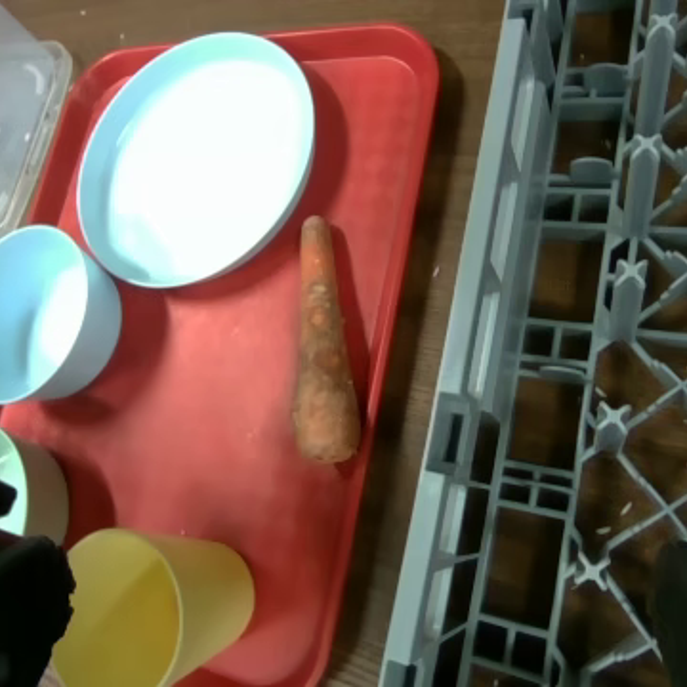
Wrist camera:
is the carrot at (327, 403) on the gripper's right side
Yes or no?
no

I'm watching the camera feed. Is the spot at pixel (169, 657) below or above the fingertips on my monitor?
below

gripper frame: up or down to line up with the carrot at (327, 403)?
down

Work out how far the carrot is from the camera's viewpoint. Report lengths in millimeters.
~314 millimeters

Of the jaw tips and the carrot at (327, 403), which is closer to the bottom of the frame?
the jaw tips

